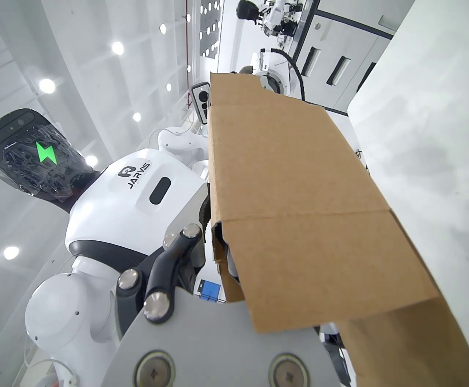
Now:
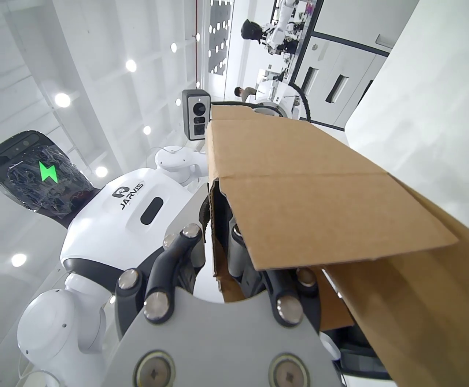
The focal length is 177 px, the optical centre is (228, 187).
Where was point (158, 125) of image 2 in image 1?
[148, 112]
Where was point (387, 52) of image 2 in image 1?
[390, 35]
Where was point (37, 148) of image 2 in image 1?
[32, 129]
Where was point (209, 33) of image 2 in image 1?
[200, 14]
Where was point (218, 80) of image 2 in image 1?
[210, 64]
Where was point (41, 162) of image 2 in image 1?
[38, 142]
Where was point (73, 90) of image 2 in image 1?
[58, 75]
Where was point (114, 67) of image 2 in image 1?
[100, 51]
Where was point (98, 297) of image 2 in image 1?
[108, 279]
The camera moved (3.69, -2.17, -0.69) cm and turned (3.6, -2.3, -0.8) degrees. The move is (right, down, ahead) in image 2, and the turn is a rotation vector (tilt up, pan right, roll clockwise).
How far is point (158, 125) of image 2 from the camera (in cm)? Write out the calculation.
Match in image 1: (148, 112)
Lens distortion: small
Corrected for the turn = (148, 112) rotated by (-3.6, 2.3, 0.8) degrees = (159, 125)
Disparity in x = 159 - 158 = 1 px, too small to triangulate
Depth ≈ 509.3 cm
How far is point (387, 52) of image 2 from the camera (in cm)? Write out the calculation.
Match in image 1: (390, 35)
Lens distortion: too large to triangulate
Depth ≈ 59.1 cm
